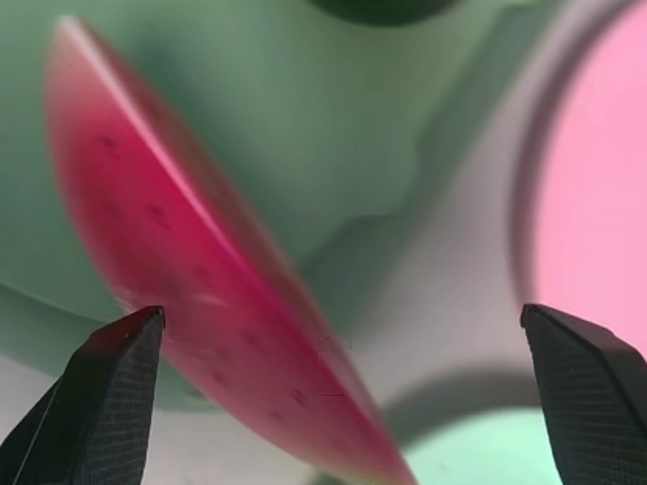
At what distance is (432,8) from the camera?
8.10 inches

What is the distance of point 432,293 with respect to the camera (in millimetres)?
213

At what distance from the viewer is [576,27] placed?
0.232 meters

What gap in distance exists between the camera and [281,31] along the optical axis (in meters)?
0.185

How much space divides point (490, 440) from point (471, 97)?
4.86 inches

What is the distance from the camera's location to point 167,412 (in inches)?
7.25

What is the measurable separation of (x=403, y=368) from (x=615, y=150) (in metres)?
0.117

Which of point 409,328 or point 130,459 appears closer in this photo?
point 130,459

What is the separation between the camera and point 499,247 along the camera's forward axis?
0.224m

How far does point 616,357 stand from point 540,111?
0.485ft

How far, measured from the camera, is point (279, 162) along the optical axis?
0.188m

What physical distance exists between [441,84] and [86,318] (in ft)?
0.443

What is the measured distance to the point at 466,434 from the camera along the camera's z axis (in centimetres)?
22.0

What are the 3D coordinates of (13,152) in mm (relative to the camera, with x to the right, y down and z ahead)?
(-81, -23, 157)

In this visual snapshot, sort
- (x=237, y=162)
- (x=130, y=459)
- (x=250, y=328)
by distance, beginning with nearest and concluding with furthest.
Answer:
(x=130, y=459) < (x=250, y=328) < (x=237, y=162)

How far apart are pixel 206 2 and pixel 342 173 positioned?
63 mm

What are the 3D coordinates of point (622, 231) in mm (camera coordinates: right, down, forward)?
(115, -4, 243)

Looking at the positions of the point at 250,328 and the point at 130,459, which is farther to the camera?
the point at 250,328

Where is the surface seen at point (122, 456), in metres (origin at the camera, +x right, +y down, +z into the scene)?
(-0.031, 0.033, 0.091)

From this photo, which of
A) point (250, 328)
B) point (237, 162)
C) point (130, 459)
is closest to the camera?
point (130, 459)

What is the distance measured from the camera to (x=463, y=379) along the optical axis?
222mm

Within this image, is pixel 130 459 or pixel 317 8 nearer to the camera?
pixel 130 459

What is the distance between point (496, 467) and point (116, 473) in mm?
180
